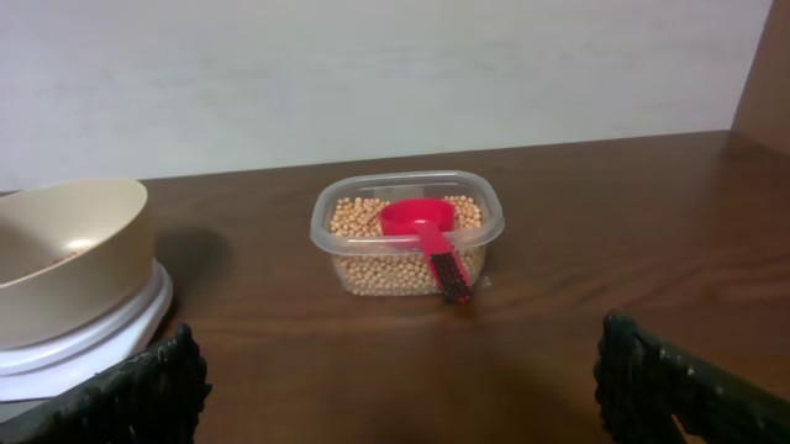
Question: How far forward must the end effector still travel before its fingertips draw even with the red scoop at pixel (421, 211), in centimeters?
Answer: About 25.7 cm along the axis.

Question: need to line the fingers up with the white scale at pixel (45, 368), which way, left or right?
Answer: I'd say left.

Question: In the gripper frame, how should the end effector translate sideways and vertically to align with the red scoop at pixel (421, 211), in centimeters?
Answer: The sideways and vertical offset from the gripper's axis to the red scoop at pixel (421, 211) is 2.5 cm to the right and 7.1 cm down.

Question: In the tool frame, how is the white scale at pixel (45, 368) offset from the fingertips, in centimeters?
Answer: Move 24.3 cm to the left, 13.9 cm down and 13.6 cm forward.

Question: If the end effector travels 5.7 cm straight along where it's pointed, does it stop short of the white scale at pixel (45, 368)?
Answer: Yes.

